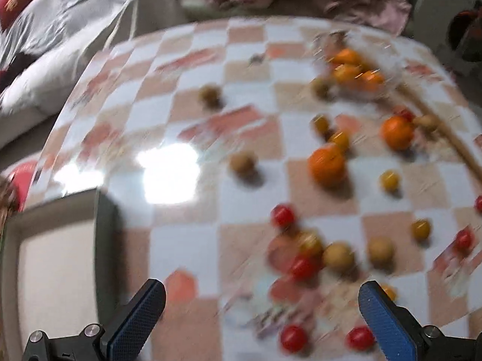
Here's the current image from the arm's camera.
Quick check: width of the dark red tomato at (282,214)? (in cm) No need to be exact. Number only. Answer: 2
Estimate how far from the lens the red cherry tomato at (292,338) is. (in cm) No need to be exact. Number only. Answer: 15
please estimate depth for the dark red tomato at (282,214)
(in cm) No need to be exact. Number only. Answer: 19
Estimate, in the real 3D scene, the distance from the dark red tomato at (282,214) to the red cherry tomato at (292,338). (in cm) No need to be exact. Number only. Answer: 10
